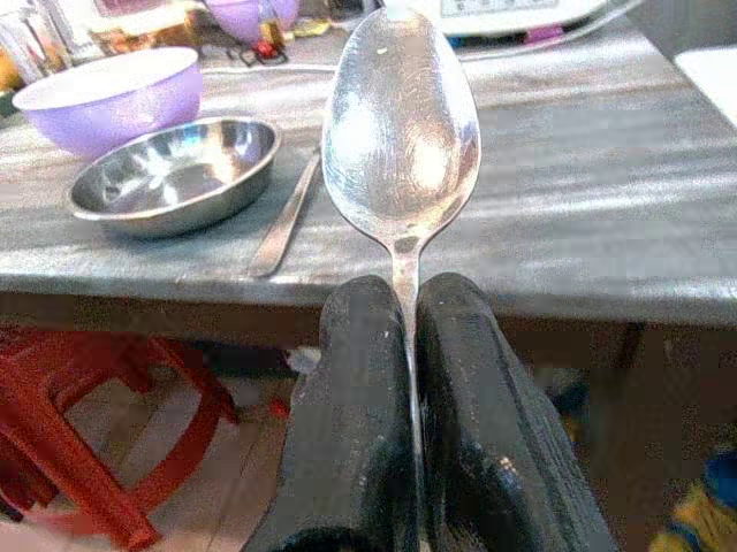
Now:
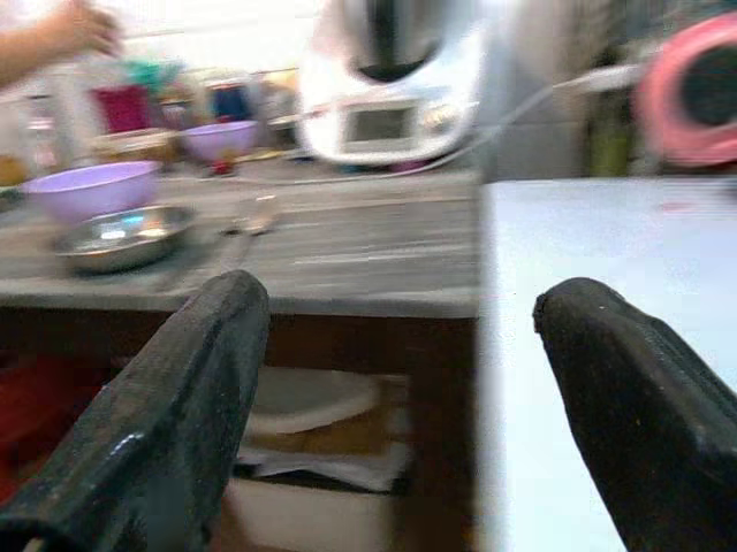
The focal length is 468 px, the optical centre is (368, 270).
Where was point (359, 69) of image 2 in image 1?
out of view
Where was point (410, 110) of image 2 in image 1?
out of view
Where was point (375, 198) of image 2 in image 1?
[522, 88]
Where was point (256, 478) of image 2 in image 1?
hidden
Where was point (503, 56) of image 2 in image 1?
out of view
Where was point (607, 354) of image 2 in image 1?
on the gripper
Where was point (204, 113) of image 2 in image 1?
out of view
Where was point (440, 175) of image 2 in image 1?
[594, 46]
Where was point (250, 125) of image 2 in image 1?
out of view
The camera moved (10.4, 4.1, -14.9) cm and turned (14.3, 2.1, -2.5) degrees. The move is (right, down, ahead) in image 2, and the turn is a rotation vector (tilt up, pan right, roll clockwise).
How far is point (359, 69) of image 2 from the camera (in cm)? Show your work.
In image 1: out of view, so can't triangulate
Depth by eye ≈ 72.4 cm
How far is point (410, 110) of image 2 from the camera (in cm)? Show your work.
In image 1: out of view, so can't triangulate
Depth by eye ≈ 67.5 cm
